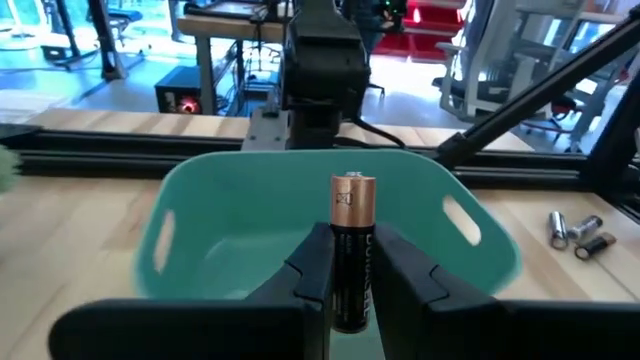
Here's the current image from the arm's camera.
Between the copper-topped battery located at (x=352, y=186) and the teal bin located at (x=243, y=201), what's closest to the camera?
the copper-topped battery
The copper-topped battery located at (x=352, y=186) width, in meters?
roughly 0.013 m
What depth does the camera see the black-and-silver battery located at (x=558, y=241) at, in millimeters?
roughly 311 mm
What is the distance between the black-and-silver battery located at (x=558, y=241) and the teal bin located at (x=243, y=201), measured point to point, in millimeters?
roughly 300 mm
